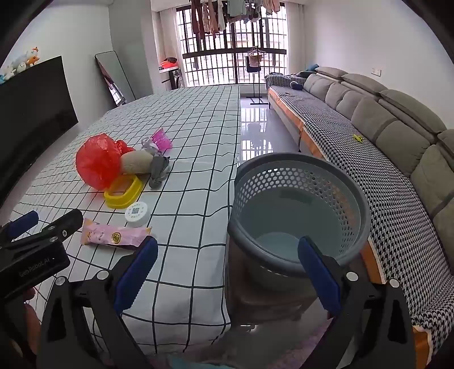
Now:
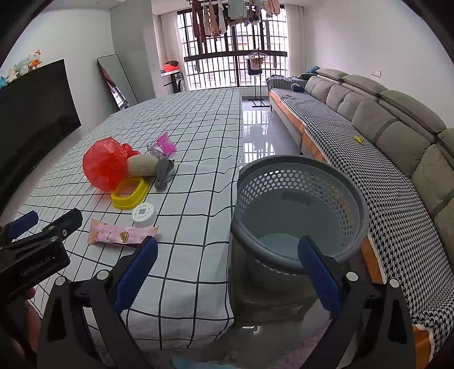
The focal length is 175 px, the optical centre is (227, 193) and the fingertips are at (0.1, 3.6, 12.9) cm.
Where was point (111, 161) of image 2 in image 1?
[105, 158]
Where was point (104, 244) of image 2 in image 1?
[97, 245]
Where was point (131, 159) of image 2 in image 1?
[125, 156]
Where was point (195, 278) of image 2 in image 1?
[189, 282]
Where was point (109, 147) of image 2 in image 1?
[102, 144]
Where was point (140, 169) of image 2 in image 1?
[133, 166]
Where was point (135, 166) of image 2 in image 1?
[129, 163]
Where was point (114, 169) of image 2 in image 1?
[108, 166]
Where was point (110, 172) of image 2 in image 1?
[104, 169]
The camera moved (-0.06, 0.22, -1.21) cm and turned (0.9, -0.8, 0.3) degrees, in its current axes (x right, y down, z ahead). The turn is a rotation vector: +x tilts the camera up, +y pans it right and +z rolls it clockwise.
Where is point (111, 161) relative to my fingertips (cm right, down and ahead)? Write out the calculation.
Match in image 1: (105, 158)
Lens distortion: too large to triangulate
Estimated depth ≈ 23.9 cm
Right of the camera ≈ -19.1 cm
Down from the camera ≈ -5.2 cm
Offset = (right, down, depth) − fingertips = (-19.1, -5.2, 23.9) − (0.1, 3.6, 12.9) = (-19.2, -8.8, 11.0) cm
Between the fingers? no
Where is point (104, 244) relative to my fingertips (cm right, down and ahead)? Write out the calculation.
Match in image 1: (97, 245)
Lens distortion: too large to triangulate
Estimated depth ≈ 20.6 cm
Right of the camera ≈ -18.4 cm
Down from the camera ≈ 7.6 cm
Offset = (right, down, depth) − fingertips = (-18.4, 7.6, 20.6) − (0.1, 3.6, 12.9) = (-18.5, 4.0, 7.7) cm
Between the fingers? no
